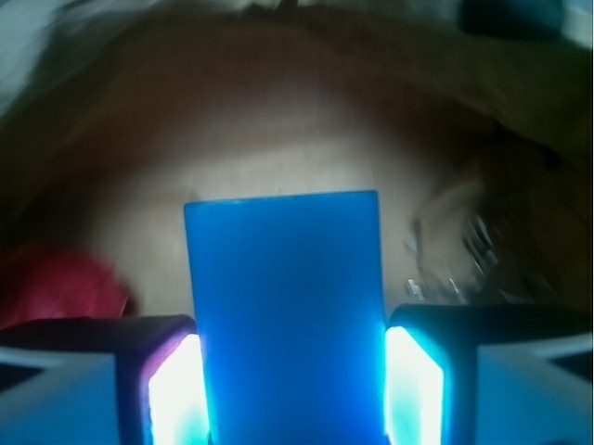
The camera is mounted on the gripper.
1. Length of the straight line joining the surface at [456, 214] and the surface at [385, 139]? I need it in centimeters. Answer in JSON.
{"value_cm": 5.2}
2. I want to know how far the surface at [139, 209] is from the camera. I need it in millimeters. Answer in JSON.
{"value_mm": 148}
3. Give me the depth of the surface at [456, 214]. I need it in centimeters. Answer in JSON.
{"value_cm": 15.0}
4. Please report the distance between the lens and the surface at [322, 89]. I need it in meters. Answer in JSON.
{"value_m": 0.143}
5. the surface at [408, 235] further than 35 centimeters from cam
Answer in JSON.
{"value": false}
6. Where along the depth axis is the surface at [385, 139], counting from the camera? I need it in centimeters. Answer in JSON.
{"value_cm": 14.7}
